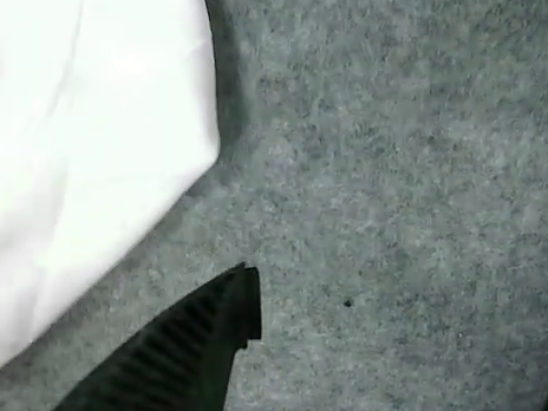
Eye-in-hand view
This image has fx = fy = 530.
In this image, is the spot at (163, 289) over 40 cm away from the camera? no
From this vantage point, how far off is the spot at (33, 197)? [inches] 8.1 in
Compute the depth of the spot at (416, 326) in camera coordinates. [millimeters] 215 mm
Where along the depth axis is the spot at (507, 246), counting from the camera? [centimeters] 19.8 cm
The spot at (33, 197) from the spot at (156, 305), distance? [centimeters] 6.3 cm
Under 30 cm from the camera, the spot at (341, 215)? yes
